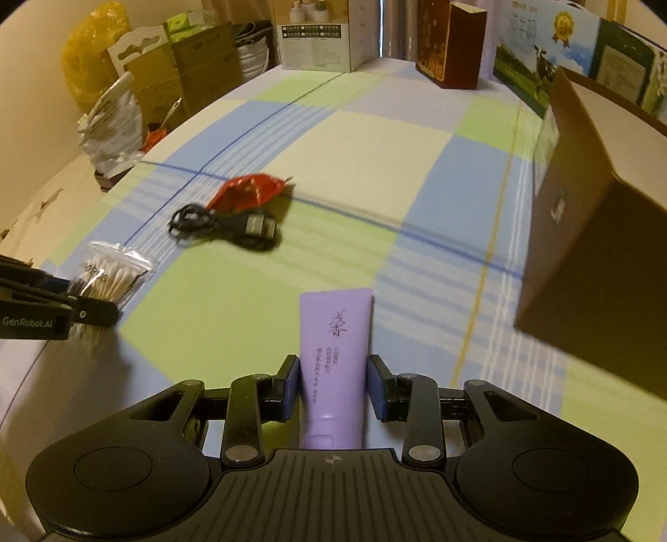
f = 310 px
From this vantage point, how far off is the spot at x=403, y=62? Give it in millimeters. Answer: about 468 mm
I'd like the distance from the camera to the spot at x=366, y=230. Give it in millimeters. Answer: about 228 mm
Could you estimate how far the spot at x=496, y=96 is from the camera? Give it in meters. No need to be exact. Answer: about 0.38 m
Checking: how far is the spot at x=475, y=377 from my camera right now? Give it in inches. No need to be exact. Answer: about 6 in
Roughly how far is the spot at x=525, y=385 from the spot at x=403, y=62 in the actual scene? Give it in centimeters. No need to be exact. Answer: about 58 cm
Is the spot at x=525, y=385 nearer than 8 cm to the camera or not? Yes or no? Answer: no
